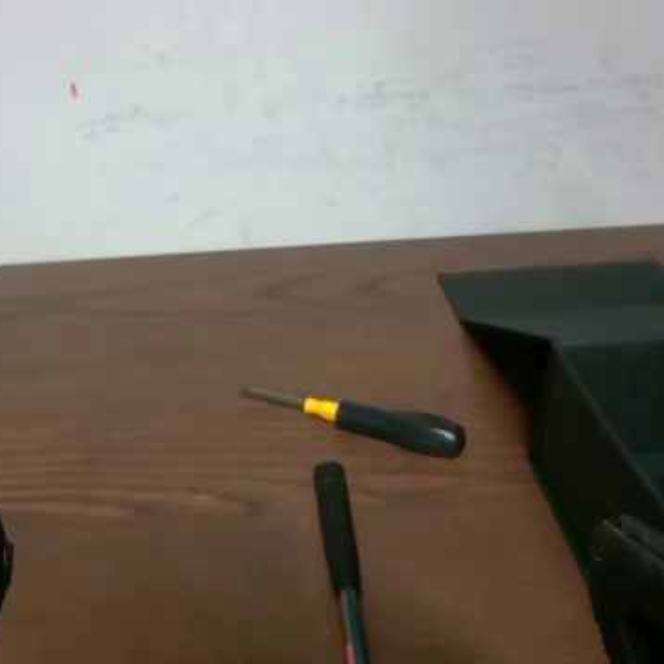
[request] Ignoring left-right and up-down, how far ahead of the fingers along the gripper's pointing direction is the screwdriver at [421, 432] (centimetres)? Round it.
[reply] 21 cm
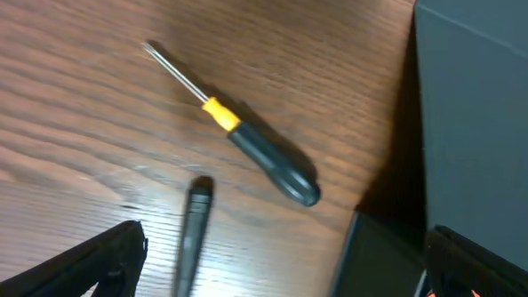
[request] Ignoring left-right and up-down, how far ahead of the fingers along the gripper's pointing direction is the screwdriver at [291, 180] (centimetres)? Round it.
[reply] 9 cm
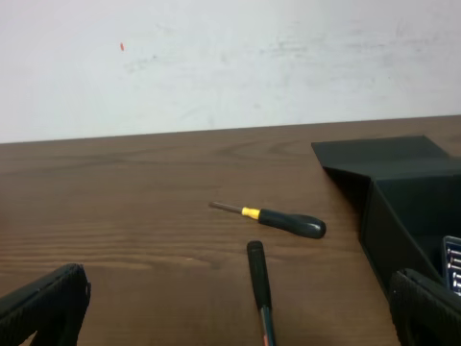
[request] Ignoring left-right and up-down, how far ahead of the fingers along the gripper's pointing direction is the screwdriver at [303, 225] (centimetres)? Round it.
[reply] 21 cm
